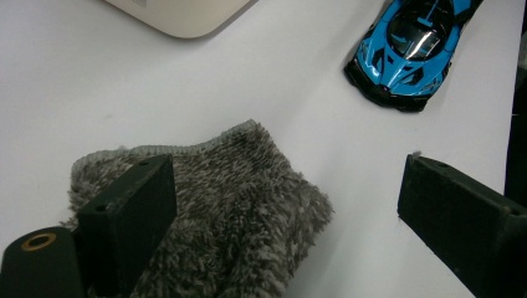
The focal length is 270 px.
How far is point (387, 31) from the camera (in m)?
0.211
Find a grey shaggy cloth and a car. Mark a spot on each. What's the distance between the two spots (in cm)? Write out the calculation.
Grey shaggy cloth: pixel (252, 216), depth ≈ 10.7 cm
Car: pixel (395, 70), depth ≈ 19.7 cm
Difference in the image plane ≈ 13.3 cm
Depth difference = 19.7 - 10.7 = 9.0 cm
Distance = √(difference in the image plane² + depth difference²) = √(13.3² + 9.0²) = 16.1 cm
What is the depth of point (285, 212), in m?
0.109
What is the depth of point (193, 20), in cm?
22.6
